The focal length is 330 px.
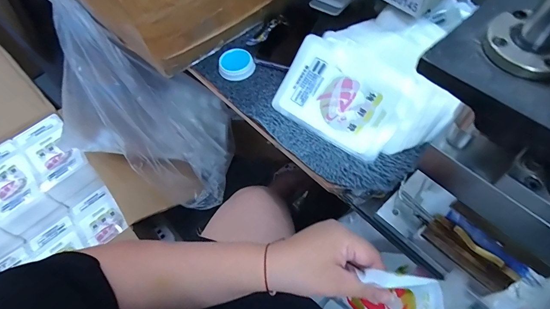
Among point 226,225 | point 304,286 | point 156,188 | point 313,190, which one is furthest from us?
point 156,188

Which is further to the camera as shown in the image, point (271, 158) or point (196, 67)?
point (271, 158)

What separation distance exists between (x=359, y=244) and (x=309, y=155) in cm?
18.6

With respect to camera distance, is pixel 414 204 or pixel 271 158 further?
pixel 271 158

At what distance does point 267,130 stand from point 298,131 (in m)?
0.05

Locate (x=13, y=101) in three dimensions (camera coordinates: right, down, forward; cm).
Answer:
(-79.5, -16.0, 101.6)

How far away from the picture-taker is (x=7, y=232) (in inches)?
32.73

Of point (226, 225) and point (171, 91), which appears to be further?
point (171, 91)

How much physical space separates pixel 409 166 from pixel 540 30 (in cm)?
28.5

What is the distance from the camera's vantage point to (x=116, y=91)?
695 mm

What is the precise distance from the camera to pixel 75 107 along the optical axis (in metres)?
0.74

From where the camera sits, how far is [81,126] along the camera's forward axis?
786 mm

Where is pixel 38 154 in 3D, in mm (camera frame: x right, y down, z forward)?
(-641, 1, 901)

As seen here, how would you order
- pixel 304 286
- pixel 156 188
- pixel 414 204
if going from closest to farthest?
pixel 304 286, pixel 414 204, pixel 156 188

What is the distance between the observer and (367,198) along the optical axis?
45.5 centimetres

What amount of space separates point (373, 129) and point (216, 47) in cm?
32.3

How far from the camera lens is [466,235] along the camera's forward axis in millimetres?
367

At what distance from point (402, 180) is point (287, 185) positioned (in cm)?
55.1

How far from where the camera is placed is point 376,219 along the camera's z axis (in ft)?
1.46

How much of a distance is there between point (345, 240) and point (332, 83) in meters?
0.27

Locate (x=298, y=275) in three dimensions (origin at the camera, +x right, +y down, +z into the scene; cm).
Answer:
(2.4, 12.4, 32.8)

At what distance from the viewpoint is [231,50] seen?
0.59m

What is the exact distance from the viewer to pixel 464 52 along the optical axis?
204 mm
